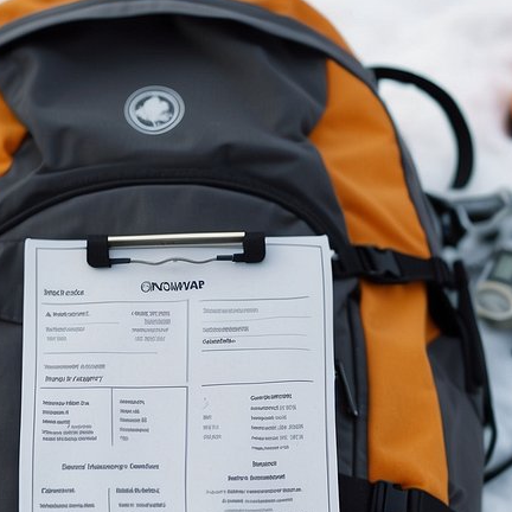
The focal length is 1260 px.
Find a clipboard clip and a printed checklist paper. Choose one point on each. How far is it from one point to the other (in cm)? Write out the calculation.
Clipboard clip: pixel (168, 241), depth: about 70.2 cm
Printed checklist paper: pixel (178, 501), depth: about 68.8 cm
Offset across the image: about 14.4 cm
Depth offset = 70.2 - 68.8 = 1.4 cm
Straight-line distance = sqrt(offset across the image^2 + depth offset^2) = sqrt(14.4^2 + 1.4^2) = 14.5 cm
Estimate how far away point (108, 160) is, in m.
0.71
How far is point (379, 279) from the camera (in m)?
0.73
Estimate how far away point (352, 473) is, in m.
0.70
